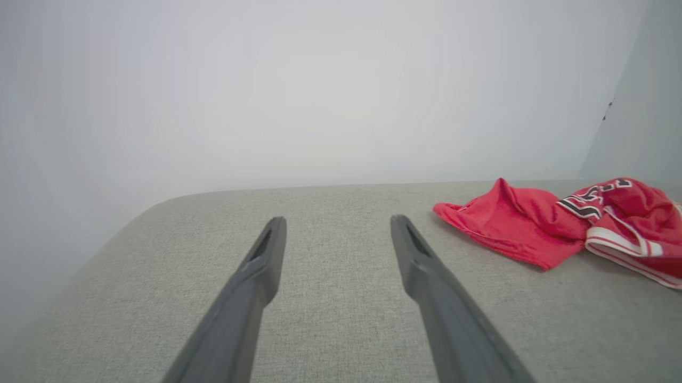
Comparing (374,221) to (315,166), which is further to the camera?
(315,166)

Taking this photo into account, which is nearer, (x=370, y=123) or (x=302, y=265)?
(x=302, y=265)

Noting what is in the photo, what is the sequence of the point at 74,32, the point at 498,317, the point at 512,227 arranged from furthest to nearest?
1. the point at 74,32
2. the point at 512,227
3. the point at 498,317

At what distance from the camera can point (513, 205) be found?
0.335 meters

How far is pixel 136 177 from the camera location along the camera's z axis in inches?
24.93

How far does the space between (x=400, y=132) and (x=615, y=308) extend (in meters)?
0.465

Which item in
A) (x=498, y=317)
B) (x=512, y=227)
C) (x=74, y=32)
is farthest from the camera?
(x=74, y=32)

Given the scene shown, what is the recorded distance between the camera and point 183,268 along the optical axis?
12.09 inches

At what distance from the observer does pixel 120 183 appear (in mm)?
640

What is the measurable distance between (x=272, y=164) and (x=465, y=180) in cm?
49.5

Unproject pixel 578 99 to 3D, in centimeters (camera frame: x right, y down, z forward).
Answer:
(57.7, -20.5, 60.8)

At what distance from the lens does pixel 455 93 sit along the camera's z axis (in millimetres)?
584

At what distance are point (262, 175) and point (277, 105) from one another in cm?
17.5

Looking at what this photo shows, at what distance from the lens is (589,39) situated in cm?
54.8

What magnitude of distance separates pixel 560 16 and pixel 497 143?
0.289 metres

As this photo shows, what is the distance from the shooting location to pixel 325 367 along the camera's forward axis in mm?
205

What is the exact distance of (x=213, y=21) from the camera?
19.25 inches

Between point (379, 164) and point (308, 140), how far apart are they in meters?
0.182

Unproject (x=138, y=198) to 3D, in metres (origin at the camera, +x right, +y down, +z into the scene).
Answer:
(-0.510, 0.037, 0.659)

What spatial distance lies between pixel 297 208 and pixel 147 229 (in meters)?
0.232

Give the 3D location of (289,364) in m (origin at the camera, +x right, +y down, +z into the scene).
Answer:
(-0.040, 0.145, 0.208)

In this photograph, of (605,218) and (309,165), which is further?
(309,165)

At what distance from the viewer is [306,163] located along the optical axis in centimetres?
63.5
